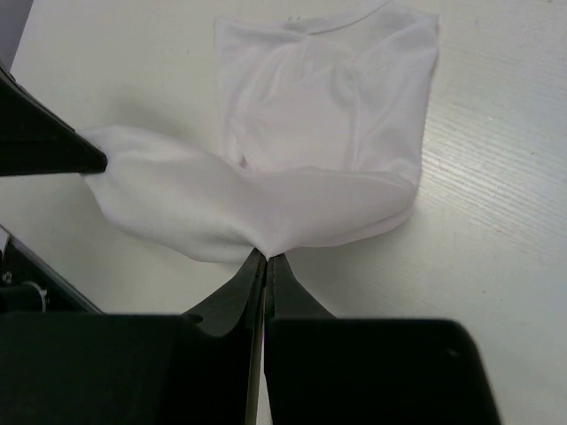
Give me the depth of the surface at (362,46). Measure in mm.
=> The z-distance from the camera to the surface at (362,46) is 333 millimetres.
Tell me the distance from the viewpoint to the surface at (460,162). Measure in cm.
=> Along the camera's viewing axis, the surface at (460,162) is 29.8 centimetres out.
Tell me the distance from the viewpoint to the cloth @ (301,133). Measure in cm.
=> The camera is separated from the cloth @ (301,133) by 35.3 centimetres.
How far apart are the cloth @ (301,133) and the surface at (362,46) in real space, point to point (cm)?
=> Taking depth into account, the cloth @ (301,133) and the surface at (362,46) are 10.1 centimetres apart.
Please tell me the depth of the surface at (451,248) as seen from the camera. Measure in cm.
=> Seen from the camera, the surface at (451,248) lies at a depth of 29.8 centimetres.
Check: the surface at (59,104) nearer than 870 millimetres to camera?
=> yes
